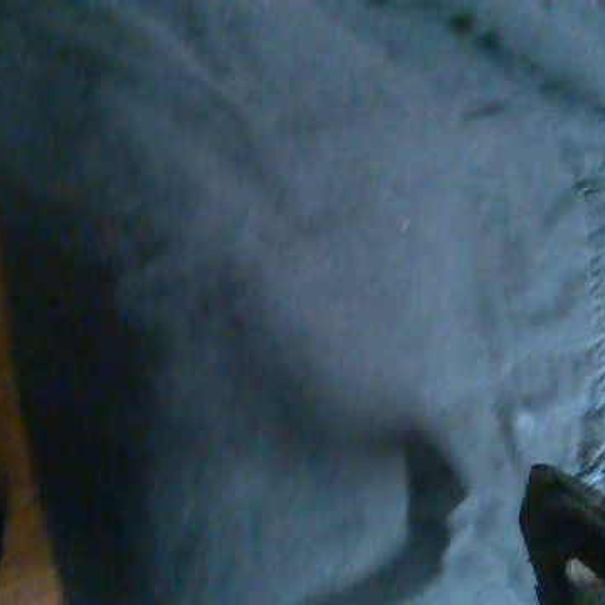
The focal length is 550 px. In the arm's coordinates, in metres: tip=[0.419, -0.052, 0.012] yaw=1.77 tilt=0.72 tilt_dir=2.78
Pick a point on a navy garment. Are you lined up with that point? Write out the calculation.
Navy garment: pixel (375, 217)
Spot straight below the gripper: (214, 475)
Offset right in the picture: about 0.041 m
Offset up in the picture: about 0.061 m
Picture right, in the arm's axes = (cos(yaw), sin(yaw)) = (cos(1.77), sin(1.77)) = (-0.198, 0.980)
Picture up, in the arm's axes = (-sin(yaw), cos(yaw)) = (-0.980, -0.198)
Move = offset right * picture right + offset up * picture up = 0.041 * (-0.198, 0.980) + 0.061 * (-0.980, -0.198) = (-0.068, 0.028) m
New position = tip + move = (0.419, -0.052) + (-0.068, 0.028) = (0.351, -0.024) m
Length of the move = sqrt((-0.068)^2 + 0.028^2) = 0.074 m
Lined up (within 0.02 m)? 0.074 >= 0.02, so no
